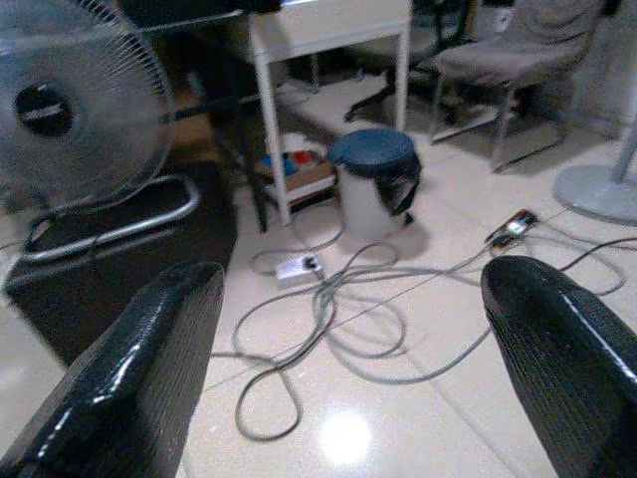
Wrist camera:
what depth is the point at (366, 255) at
133.8cm.
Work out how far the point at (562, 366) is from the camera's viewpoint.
7.1cm.
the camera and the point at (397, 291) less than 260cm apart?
Yep.
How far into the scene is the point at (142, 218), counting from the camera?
98.4cm.
